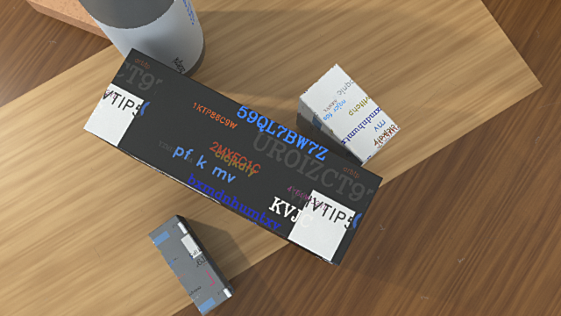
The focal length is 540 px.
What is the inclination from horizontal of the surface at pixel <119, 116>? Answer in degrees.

0

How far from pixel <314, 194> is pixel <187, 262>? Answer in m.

0.123

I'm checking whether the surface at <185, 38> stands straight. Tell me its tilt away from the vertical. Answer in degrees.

0

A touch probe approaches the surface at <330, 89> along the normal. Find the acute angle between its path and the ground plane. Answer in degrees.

90

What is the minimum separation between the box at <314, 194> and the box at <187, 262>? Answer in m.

0.022

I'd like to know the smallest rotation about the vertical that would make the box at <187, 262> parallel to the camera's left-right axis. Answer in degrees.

54

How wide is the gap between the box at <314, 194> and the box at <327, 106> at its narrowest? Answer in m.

0.007

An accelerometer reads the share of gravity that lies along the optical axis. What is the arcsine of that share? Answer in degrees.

80

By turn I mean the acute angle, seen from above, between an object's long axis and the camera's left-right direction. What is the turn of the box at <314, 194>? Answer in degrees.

28

